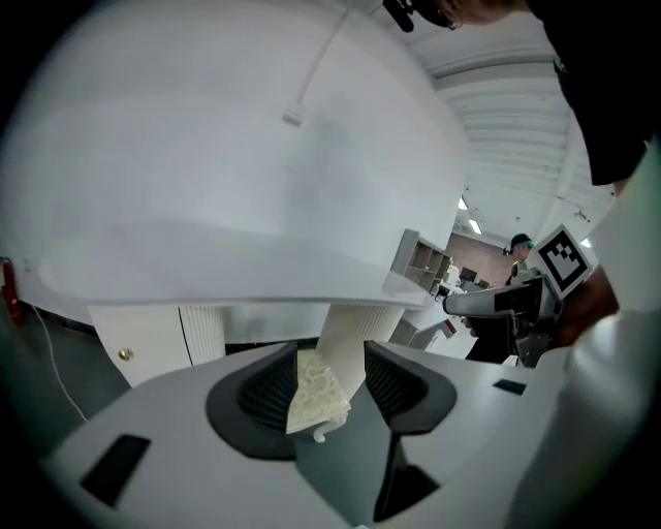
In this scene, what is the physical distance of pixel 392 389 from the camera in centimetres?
7.8

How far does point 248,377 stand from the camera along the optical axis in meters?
0.057

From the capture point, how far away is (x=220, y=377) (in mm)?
55

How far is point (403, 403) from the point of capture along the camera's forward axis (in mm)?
68

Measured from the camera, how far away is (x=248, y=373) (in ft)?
0.199

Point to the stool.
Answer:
(315,392)

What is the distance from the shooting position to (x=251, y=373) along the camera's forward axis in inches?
2.40

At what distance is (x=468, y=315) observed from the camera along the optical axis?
136 mm

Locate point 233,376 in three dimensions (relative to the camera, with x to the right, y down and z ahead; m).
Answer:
(-0.045, 0.052, 0.057)

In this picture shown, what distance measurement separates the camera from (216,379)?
0.053 meters
